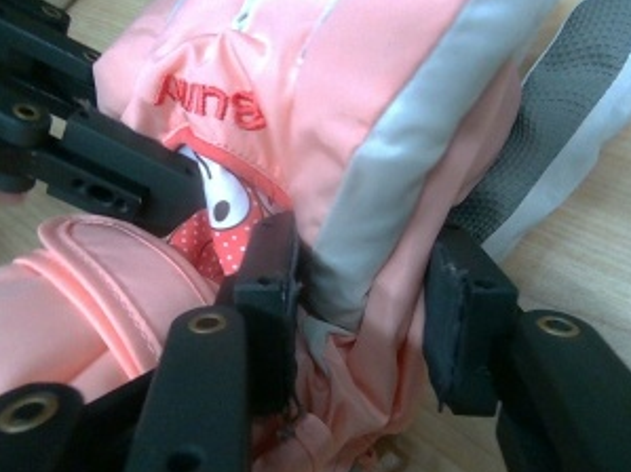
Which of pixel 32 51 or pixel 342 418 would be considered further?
pixel 32 51

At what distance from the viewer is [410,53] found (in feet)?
0.217

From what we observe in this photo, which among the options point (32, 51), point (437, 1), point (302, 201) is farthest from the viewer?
point (32, 51)

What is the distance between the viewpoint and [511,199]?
10.1cm

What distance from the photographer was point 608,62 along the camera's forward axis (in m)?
0.096

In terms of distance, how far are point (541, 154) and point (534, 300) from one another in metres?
0.043

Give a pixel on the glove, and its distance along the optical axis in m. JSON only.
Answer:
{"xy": [328, 116], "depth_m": 0.074}

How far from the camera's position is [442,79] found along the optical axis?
6.6 centimetres

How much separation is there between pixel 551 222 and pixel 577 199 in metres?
0.010

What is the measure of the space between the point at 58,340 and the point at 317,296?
4.5 cm

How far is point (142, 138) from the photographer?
9.5 cm

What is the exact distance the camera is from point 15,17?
0.396 ft

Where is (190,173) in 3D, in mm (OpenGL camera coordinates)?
(-26, 13, -96)

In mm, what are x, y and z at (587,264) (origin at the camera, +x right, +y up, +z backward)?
(75, -8, -128)

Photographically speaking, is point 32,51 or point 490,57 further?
point 32,51

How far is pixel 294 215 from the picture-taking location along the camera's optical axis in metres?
0.089

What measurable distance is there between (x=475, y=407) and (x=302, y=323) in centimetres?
3.4

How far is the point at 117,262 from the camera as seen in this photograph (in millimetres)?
85
